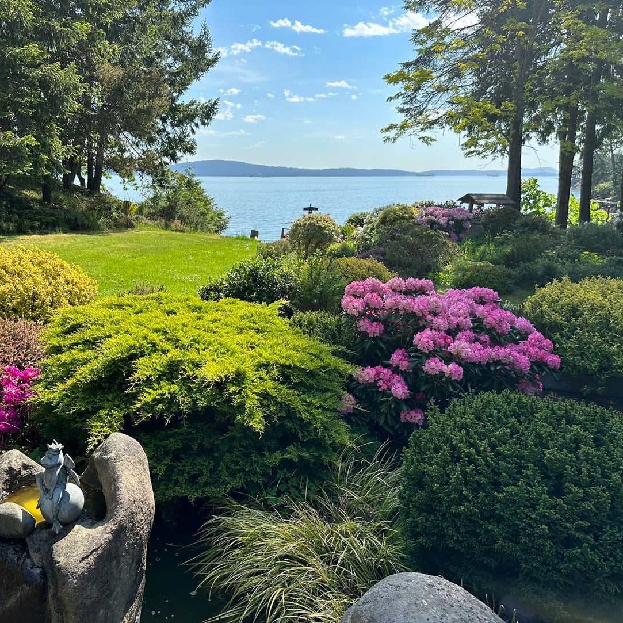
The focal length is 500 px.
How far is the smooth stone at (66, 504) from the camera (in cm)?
230.7
